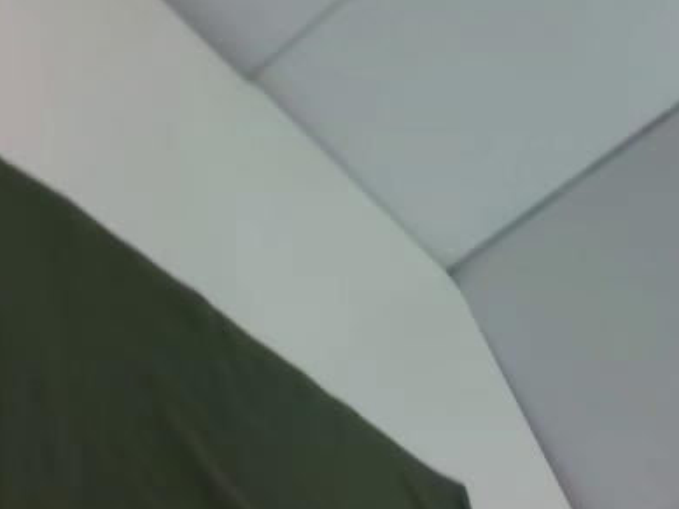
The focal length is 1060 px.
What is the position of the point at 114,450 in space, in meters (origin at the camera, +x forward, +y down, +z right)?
(0.430, 0.078, -0.090)

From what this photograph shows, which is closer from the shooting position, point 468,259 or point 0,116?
point 0,116

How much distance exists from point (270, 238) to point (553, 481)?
0.466 metres

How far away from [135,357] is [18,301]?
2.86 inches

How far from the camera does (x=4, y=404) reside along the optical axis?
38.7 centimetres

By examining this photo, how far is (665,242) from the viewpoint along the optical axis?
115.4 centimetres

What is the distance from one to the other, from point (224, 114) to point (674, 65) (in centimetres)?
55.4

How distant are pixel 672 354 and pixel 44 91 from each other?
2.397ft

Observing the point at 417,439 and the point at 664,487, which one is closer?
the point at 417,439

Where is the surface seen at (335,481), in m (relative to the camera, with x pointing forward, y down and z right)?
(0.598, 0.127, -0.002)

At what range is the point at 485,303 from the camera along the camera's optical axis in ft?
4.104

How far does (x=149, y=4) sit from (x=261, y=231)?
0.264 m

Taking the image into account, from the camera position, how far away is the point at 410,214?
122.1 cm

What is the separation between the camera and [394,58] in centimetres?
107.4

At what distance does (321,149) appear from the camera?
112.2 cm

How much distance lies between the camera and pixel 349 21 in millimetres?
1033

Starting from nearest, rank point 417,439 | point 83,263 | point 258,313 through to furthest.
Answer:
point 83,263 < point 258,313 < point 417,439

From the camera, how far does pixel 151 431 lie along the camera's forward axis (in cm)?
46.4

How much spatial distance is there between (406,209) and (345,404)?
547 millimetres

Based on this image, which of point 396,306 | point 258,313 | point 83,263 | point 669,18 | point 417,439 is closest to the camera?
point 83,263

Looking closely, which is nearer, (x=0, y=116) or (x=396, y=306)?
(x=0, y=116)

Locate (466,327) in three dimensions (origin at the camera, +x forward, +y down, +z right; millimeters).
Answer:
(1188, 82, 141)

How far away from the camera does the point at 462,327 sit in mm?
1170
